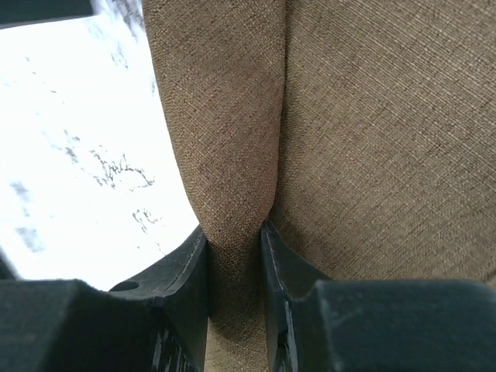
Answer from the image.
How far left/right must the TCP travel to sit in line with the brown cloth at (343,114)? Right by 43 millimetres.
